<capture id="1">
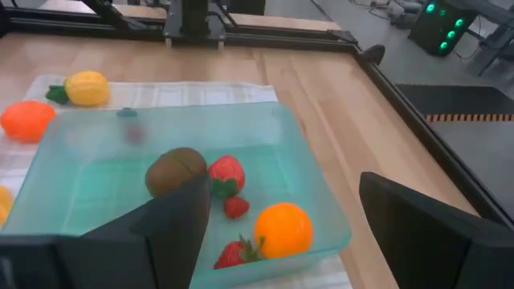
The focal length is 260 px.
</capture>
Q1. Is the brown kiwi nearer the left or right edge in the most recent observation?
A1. Left.

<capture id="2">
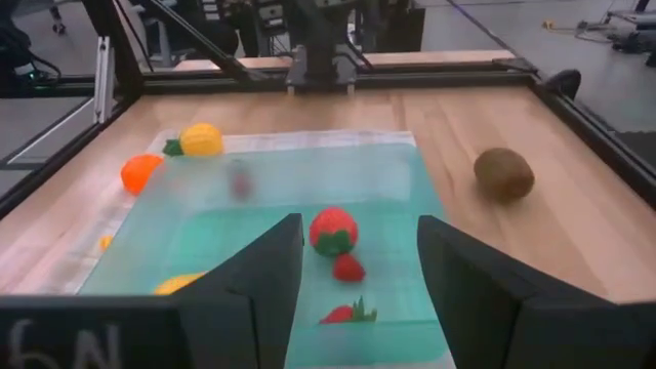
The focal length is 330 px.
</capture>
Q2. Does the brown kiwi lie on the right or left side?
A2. Right.

